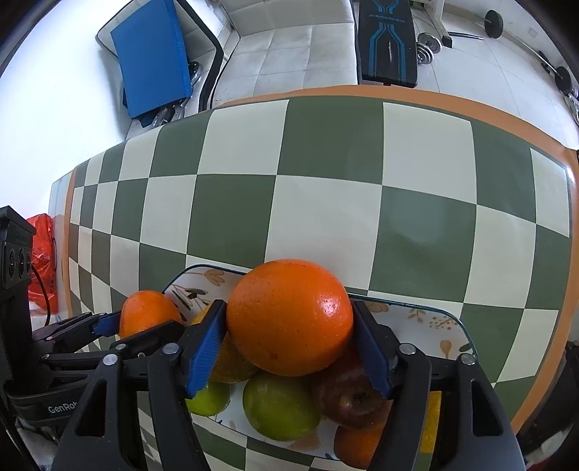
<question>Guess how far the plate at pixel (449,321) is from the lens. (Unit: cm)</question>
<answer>10.6</answer>
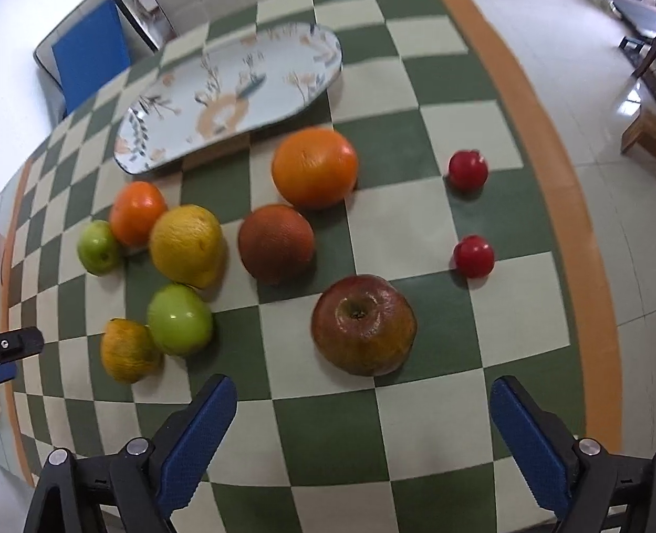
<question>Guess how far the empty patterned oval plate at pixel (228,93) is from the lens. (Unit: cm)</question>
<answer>30.3</answer>
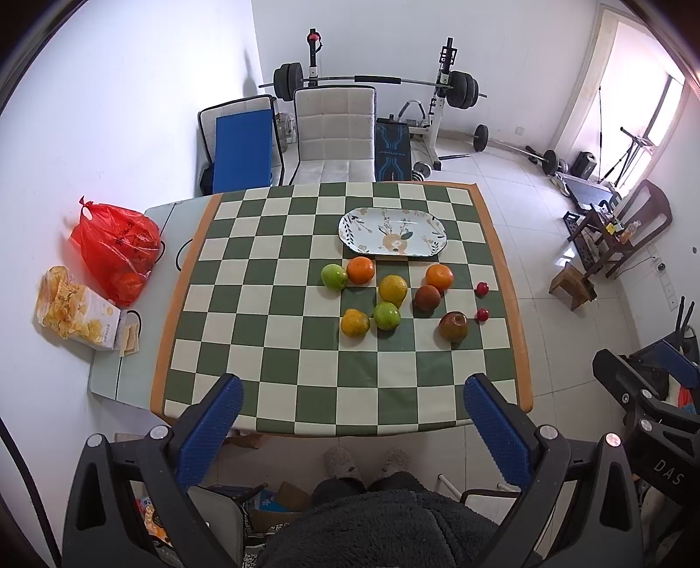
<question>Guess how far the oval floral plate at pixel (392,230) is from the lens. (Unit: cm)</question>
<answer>67.0</answer>
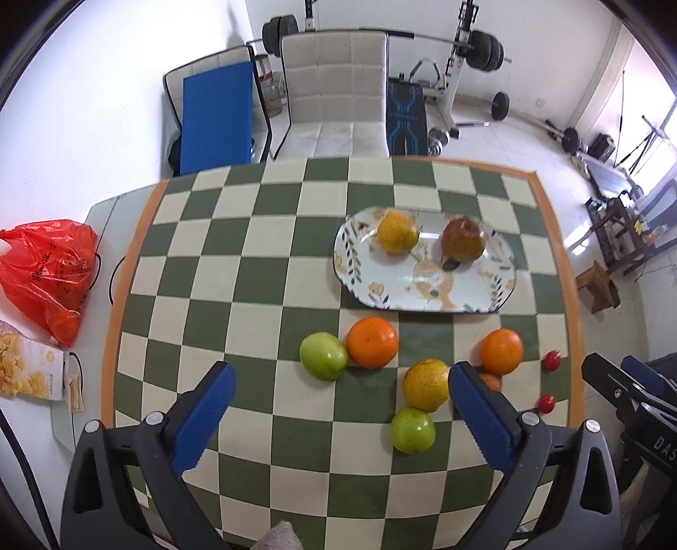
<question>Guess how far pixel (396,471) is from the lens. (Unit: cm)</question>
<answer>27.0</answer>
